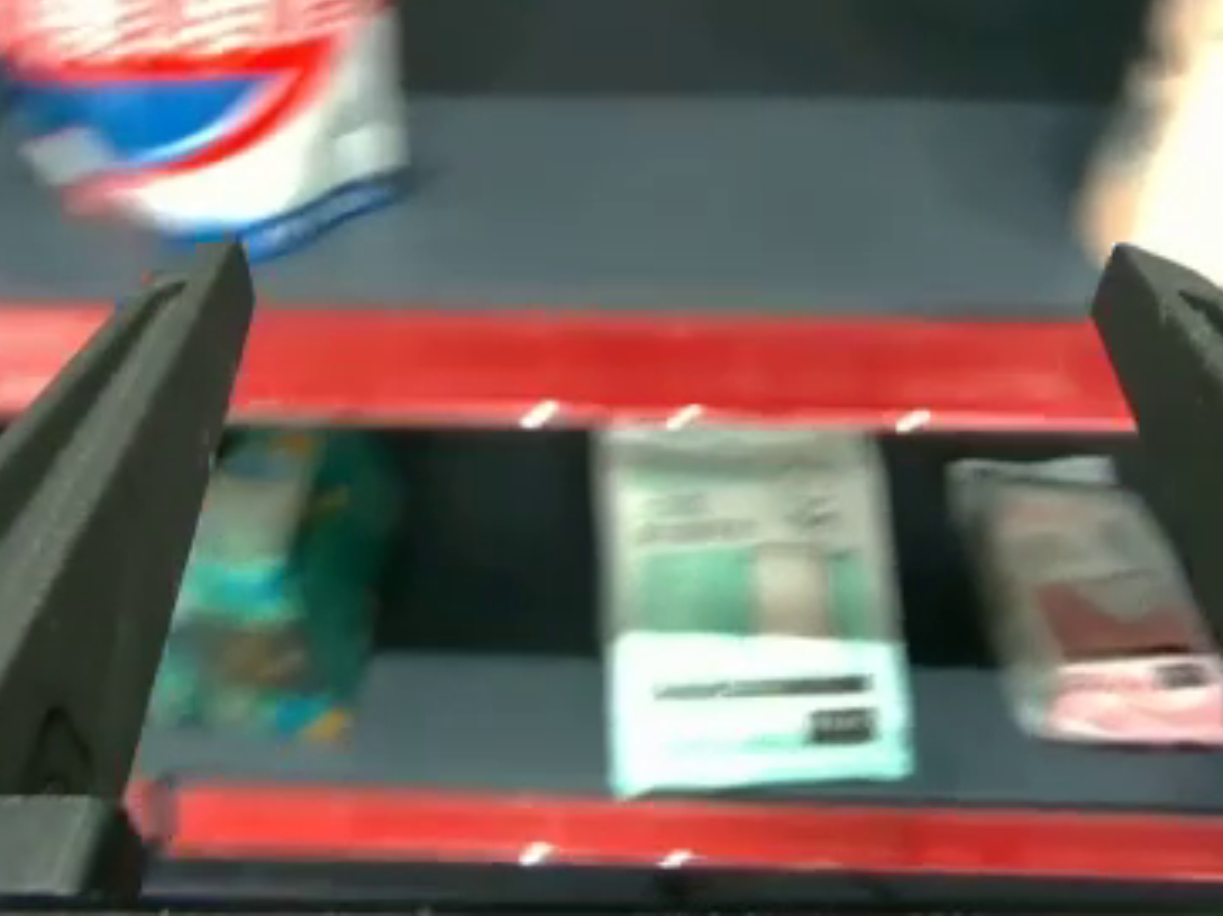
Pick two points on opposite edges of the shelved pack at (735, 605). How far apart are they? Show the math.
True span ≈ 17.3 cm
Edge pixels: (603, 612), (892, 598)
Span in the image = √((892 - 603)² + (612 - 598)²) = 289 px
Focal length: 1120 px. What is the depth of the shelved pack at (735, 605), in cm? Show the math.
Distance from the camera = focal length · true span / span in the image = 1120 · 17.3 / 289 = 67.0 cm
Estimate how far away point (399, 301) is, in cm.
39.1
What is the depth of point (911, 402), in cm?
39.6
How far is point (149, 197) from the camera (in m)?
0.397
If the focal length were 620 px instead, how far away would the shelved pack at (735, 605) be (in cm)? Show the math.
Distance from the camera = focal length · true span / span in the image = 620 · 17.3 / 289 = 37.1 cm
